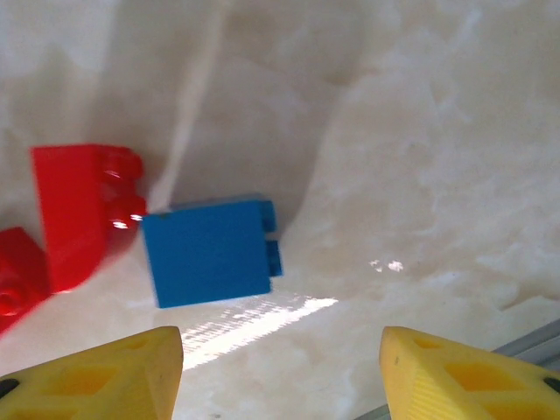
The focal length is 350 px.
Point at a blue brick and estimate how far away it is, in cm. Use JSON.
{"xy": [210, 252], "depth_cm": 11.2}
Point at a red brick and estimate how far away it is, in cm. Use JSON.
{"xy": [83, 210], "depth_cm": 10.9}
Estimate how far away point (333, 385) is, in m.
0.15
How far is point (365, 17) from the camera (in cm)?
13.2
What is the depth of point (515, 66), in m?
0.14
